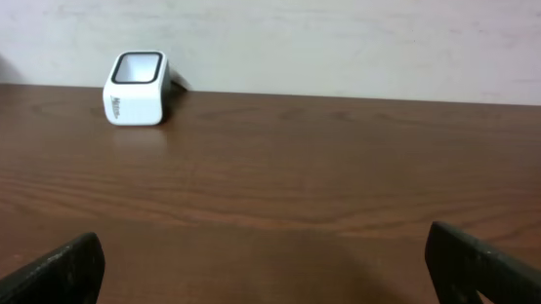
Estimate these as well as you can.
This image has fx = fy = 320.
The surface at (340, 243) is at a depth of 30.9 cm.
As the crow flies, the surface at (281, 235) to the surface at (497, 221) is 22.8 cm.
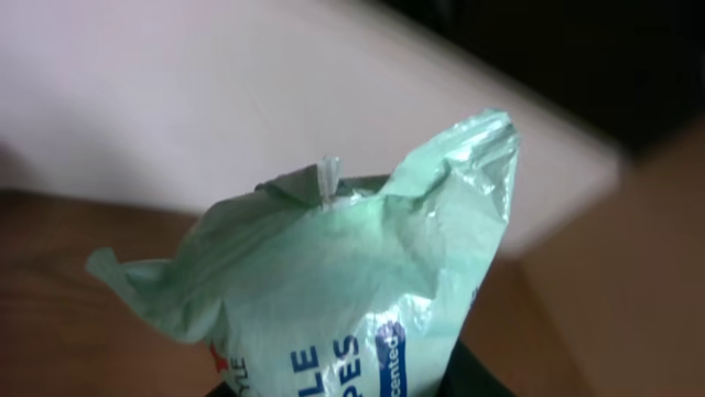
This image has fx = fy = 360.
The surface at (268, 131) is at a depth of 43.4 cm.
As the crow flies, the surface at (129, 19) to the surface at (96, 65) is 5.7 cm.
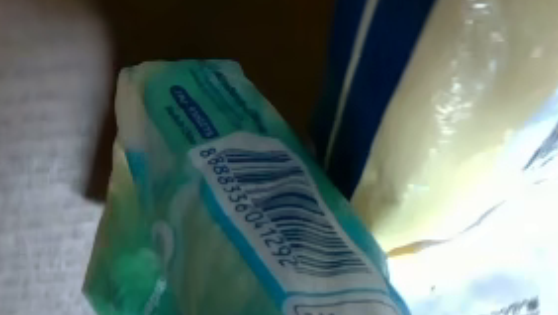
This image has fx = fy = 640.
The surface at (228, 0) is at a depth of 12.3 cm.
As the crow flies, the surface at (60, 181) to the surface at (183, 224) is 5.4 cm.
